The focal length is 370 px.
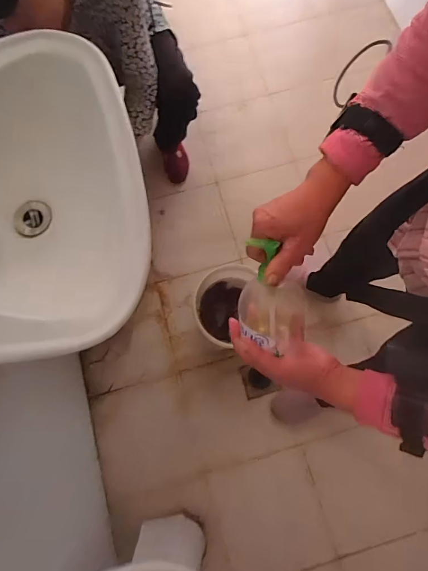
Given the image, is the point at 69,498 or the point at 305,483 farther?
the point at 305,483

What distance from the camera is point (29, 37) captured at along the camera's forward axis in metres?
0.543

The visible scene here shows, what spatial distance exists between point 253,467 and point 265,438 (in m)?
0.092

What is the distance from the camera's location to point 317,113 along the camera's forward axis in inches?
56.89

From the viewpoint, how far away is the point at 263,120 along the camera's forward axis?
1442 mm

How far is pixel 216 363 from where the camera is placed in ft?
4.087

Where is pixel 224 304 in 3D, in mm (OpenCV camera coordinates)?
(28, 54, 1162)

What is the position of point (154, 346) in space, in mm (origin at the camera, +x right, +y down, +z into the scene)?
(-205, 197, 1236)

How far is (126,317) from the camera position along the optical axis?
0.460m

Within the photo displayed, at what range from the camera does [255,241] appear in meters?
0.420

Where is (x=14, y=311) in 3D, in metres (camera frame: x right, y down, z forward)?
(-0.255, 0.031, 0.458)

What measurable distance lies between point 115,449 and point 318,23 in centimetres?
185.9

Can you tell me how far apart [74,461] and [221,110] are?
1.331 meters

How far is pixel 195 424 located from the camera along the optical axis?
1207mm

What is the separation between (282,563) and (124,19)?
144.8cm

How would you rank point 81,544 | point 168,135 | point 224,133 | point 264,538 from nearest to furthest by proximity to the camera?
point 81,544, point 264,538, point 168,135, point 224,133

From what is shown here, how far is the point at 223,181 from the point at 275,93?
47.8cm

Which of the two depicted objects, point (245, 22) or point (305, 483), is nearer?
point (305, 483)

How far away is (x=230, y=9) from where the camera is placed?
4.931 feet

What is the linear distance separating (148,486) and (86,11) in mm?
1260

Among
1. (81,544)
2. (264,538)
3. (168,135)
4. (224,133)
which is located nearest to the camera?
(81,544)

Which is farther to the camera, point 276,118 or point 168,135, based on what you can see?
point 276,118

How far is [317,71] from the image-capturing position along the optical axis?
4.936ft
